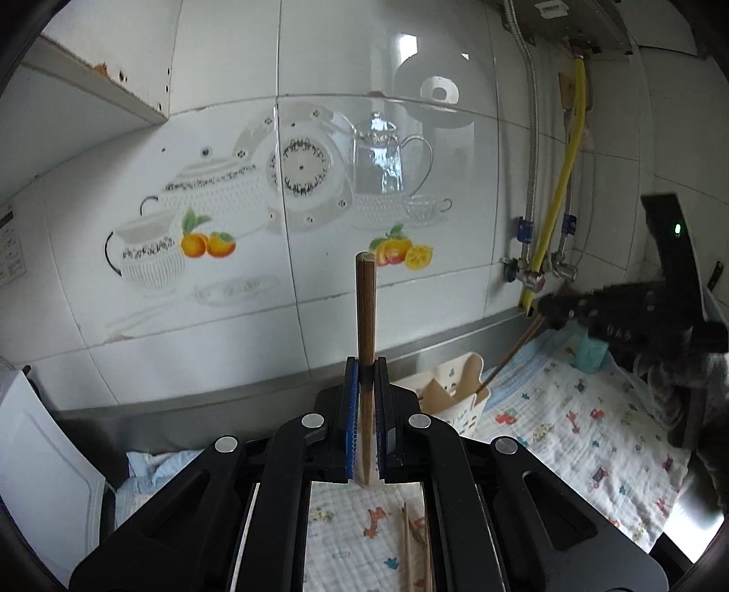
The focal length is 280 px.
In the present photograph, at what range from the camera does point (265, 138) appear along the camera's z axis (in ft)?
0.832

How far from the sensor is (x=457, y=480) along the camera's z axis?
5.2 cm

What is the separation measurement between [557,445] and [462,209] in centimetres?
41.5

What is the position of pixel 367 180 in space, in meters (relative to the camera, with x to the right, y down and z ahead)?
(0.000, -0.137, 0.318)

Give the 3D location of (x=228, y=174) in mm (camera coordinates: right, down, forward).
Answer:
(-148, -128, 253)

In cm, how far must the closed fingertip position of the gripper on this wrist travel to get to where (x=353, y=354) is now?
28.9

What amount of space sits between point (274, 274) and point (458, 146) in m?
0.303

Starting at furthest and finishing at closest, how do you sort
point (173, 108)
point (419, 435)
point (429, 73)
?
point (429, 73), point (173, 108), point (419, 435)

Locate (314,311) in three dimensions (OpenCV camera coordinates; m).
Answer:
(-0.069, 0.022, 0.360)

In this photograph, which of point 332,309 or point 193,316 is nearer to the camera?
point 193,316

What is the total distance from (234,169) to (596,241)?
72.6cm

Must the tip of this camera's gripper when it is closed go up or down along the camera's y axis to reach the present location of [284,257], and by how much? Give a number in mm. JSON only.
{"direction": "up", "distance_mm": 78}

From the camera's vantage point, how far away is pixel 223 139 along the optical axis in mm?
235

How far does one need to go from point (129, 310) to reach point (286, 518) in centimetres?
35.2

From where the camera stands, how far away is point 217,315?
0.308 m

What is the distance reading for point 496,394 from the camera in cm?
46.3

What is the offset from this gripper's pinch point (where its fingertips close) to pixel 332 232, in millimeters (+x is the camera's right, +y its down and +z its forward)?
(-41, -109, 198)

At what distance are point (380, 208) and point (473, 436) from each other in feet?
1.218

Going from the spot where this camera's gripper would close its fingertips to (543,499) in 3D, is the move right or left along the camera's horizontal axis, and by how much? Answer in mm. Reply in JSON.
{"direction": "right", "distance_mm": 43}

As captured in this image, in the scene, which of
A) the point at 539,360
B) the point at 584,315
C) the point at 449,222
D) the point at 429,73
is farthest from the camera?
the point at 539,360

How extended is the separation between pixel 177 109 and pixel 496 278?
1.789 feet

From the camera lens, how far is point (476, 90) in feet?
1.036

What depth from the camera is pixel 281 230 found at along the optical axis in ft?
0.993

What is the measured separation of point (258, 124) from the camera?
244 millimetres

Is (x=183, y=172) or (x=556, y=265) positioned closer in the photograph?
(x=183, y=172)

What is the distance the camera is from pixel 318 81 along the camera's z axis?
0.245 m

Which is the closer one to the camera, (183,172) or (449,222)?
(183,172)
